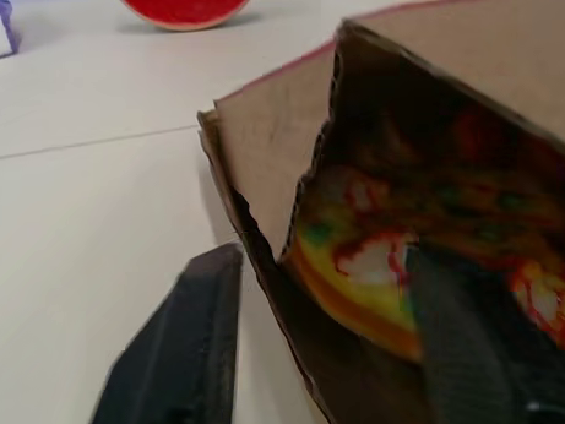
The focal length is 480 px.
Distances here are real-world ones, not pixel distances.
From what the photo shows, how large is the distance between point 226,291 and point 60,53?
426 millimetres

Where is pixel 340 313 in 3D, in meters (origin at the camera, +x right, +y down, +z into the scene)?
(0.018, 0.032, 0.154)

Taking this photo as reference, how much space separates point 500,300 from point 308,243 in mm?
107

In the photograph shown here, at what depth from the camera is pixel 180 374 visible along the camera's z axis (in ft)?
0.200

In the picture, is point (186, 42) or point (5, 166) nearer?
point (5, 166)

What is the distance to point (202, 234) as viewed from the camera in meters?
0.212

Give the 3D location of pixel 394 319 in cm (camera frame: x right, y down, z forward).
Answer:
(3.5, 3.4, 15.1)

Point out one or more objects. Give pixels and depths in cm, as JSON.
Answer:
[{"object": "pizza", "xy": [381, 268], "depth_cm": 16.1}]

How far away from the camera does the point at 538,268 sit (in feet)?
0.531

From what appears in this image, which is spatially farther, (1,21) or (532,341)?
(1,21)

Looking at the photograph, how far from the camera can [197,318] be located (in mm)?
69

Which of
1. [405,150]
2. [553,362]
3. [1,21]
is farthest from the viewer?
[1,21]

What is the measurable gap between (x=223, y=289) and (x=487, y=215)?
14.9 cm

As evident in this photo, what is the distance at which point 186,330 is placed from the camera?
0.067 metres

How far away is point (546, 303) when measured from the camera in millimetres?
152

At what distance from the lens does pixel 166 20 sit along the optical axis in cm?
43.9

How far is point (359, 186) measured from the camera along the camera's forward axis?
202mm

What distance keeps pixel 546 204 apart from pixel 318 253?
0.324ft
